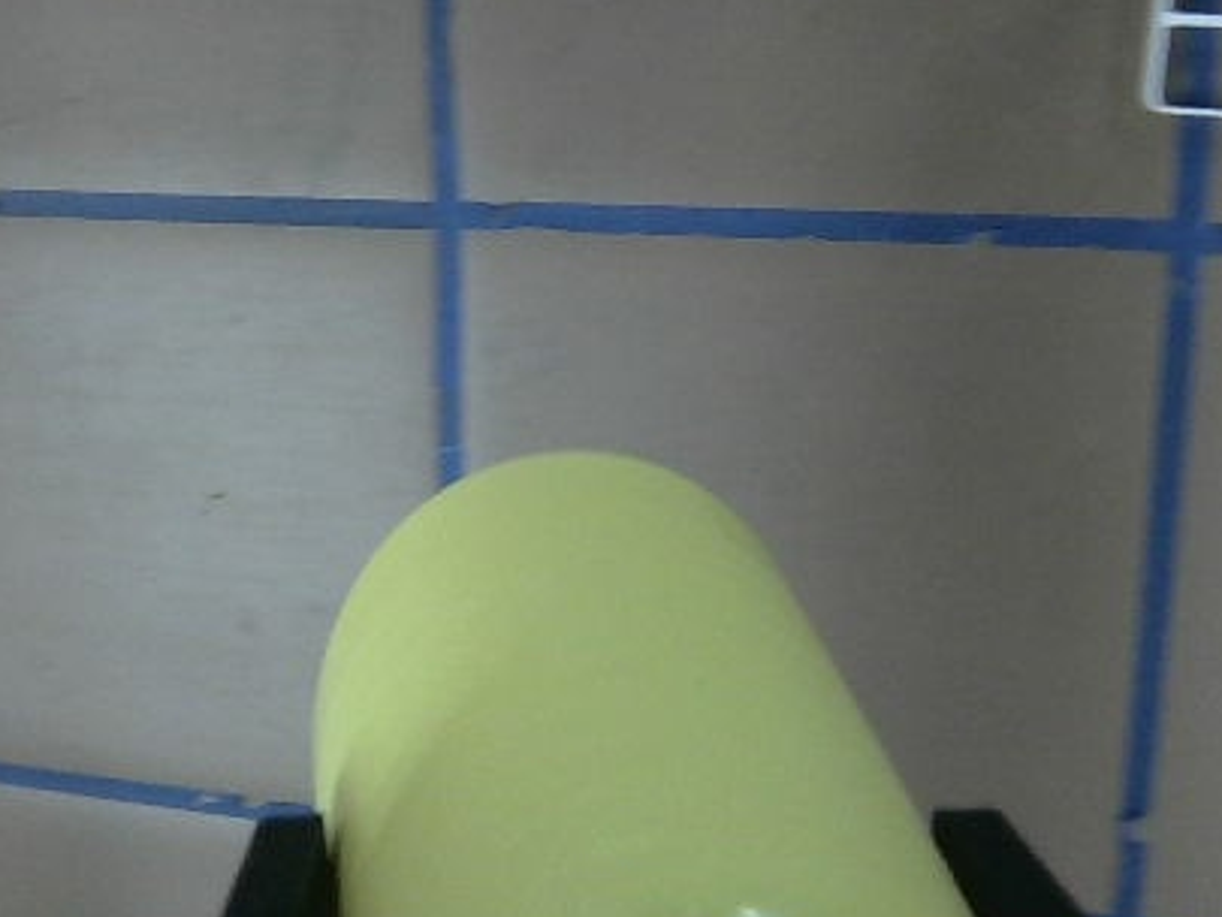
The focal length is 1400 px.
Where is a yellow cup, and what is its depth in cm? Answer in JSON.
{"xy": [644, 867], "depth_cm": 11.2}
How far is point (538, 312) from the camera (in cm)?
48.5
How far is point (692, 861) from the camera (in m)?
0.11
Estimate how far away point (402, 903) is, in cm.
12.3
